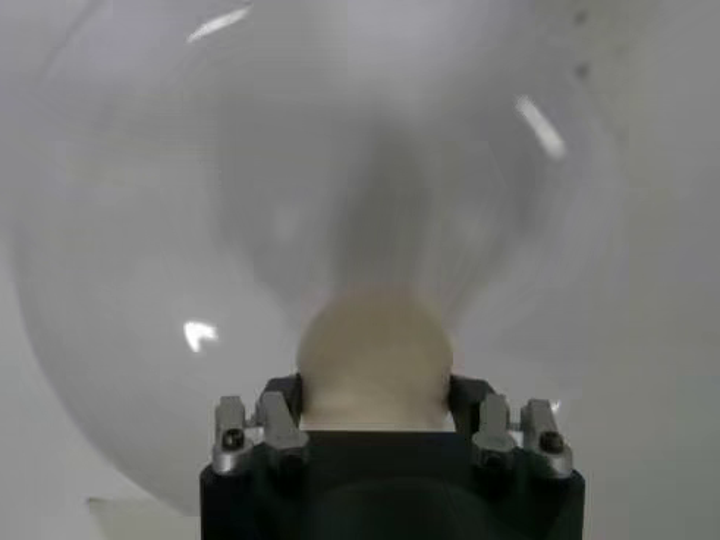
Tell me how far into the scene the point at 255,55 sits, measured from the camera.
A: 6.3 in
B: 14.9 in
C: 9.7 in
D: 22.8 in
C: 9.7 in
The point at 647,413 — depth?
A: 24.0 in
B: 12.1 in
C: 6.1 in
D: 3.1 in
B: 12.1 in
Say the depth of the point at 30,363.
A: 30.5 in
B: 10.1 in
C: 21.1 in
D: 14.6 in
B: 10.1 in
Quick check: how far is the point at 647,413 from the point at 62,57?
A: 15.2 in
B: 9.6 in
A: 15.2 in
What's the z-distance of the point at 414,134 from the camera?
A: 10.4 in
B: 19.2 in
A: 10.4 in
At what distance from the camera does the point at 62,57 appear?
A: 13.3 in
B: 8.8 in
B: 8.8 in
